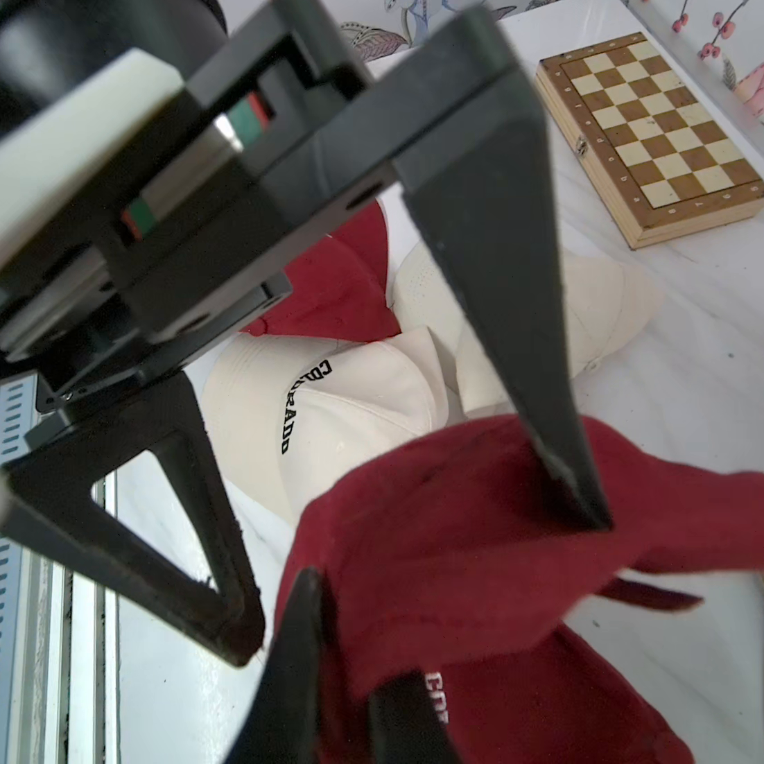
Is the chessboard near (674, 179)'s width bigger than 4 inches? Yes.
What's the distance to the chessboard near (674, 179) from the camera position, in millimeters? ~440 millimeters.
